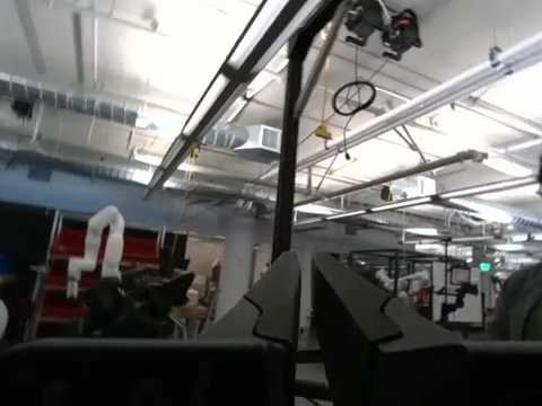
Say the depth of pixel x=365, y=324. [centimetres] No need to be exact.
around 6 centimetres
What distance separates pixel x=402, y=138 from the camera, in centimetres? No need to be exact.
around 400 centimetres
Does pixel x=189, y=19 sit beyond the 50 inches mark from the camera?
yes
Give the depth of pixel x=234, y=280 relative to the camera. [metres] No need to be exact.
around 4.93 metres
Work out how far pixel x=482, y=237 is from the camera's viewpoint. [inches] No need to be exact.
around 195 inches
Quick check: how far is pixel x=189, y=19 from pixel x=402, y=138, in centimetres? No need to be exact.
around 252 centimetres
